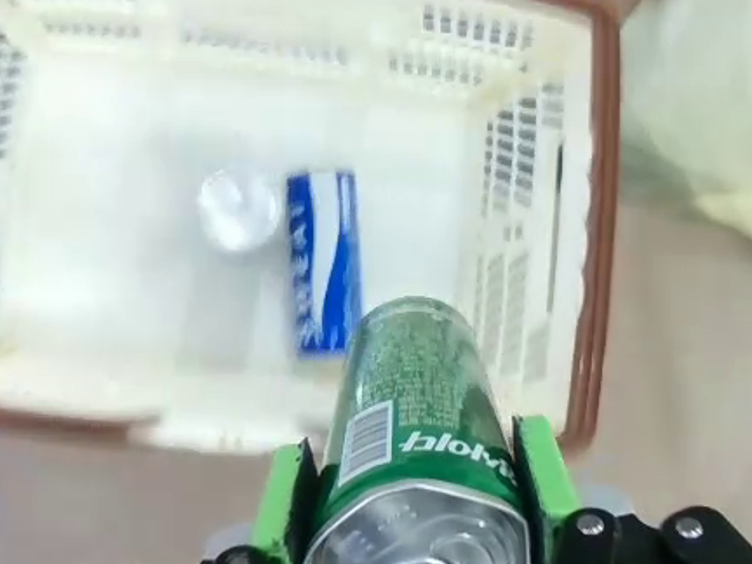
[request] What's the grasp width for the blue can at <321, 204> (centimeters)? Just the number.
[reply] 4.9
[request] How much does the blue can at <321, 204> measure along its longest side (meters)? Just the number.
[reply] 0.134
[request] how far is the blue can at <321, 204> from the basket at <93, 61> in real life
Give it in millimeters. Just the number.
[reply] 210
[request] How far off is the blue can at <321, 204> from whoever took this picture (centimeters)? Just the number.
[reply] 45.6
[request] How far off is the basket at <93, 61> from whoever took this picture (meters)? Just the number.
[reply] 0.426
